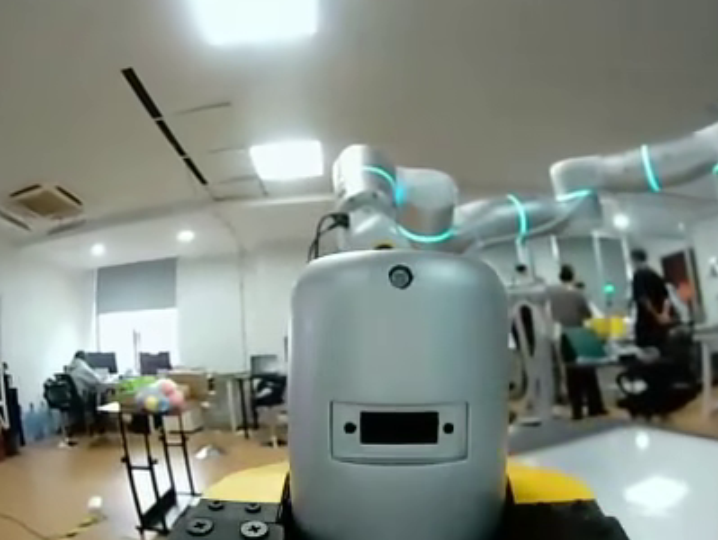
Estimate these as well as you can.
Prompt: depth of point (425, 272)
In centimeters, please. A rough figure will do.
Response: Close to 7 cm.

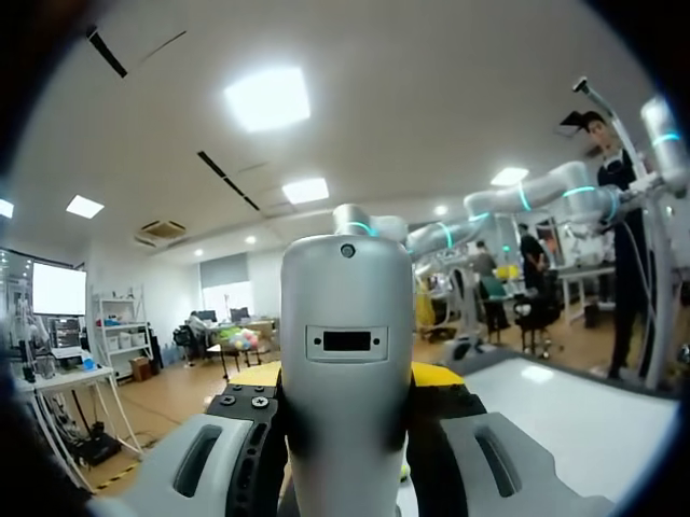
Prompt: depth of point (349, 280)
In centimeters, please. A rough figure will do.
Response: Close to 7 cm.

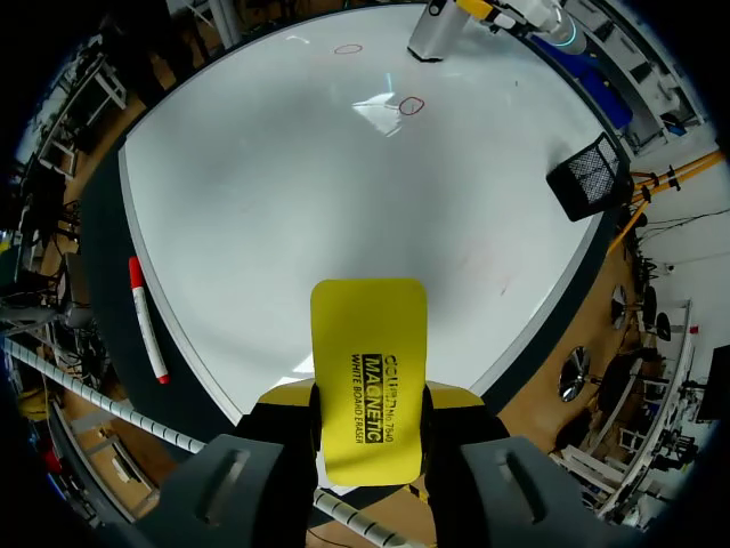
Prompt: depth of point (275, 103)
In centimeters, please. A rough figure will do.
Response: Close to 20 cm.

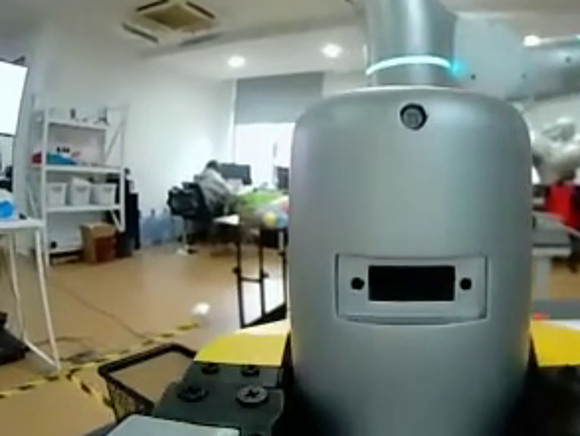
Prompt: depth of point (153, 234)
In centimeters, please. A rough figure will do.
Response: Close to 528 cm.

